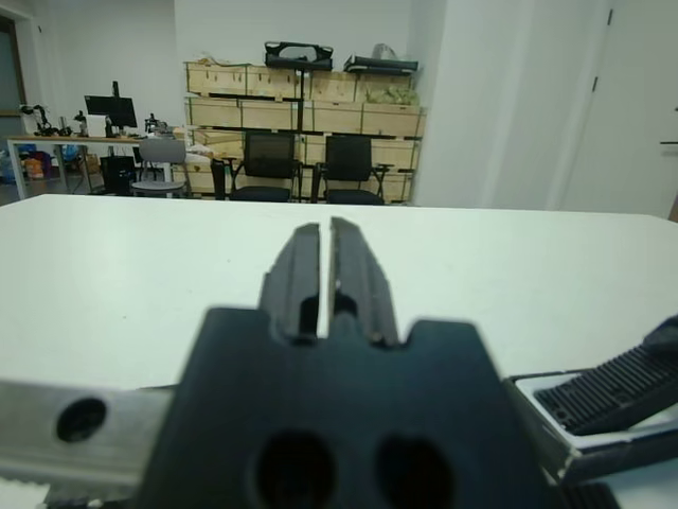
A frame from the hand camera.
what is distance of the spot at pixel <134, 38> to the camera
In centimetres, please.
359.3 centimetres.

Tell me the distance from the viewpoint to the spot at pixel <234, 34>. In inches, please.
110.9 inches.

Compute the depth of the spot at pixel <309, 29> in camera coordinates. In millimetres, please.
2855 millimetres.

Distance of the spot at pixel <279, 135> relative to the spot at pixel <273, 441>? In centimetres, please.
288.7 centimetres.

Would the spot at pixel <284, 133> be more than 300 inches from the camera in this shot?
No.

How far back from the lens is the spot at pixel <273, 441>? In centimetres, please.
4.3 centimetres.

